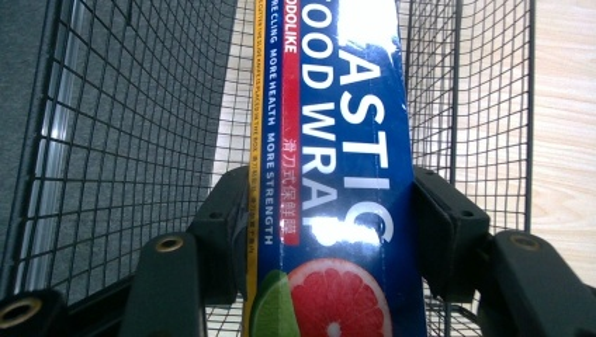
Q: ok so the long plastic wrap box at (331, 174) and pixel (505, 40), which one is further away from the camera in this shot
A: It would be pixel (505, 40).
